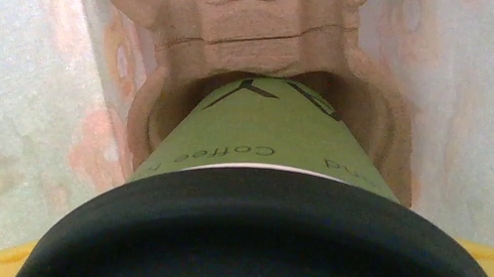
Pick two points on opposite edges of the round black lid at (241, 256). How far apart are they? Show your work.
Actual size ≈ 7.1 cm
Edge pixels: (30, 256), (469, 256)
Size in the image = 469 - 30 = 439 px
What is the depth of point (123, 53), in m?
0.18
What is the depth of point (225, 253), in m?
0.06
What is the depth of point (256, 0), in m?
0.14
